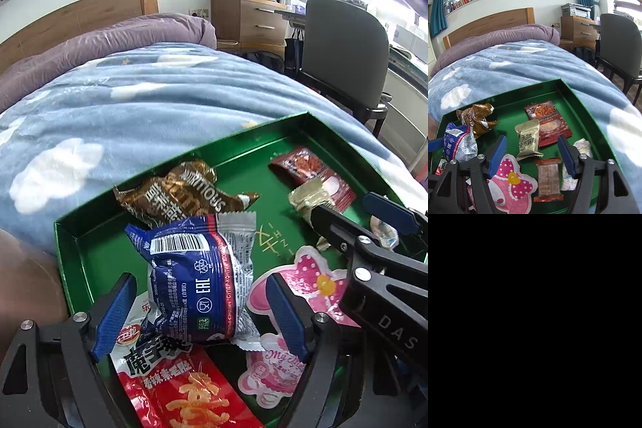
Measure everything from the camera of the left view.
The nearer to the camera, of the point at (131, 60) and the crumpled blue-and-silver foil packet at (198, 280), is the crumpled blue-and-silver foil packet at (198, 280).
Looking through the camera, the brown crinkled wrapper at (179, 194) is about 130 millimeters away.
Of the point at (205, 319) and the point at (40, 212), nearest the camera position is the point at (205, 319).
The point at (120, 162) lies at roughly 194 millimeters from the camera.
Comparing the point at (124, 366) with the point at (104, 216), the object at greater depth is the point at (104, 216).
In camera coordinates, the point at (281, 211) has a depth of 171 millimeters.
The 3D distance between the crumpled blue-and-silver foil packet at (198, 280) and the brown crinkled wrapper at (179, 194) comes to 60 millimeters.
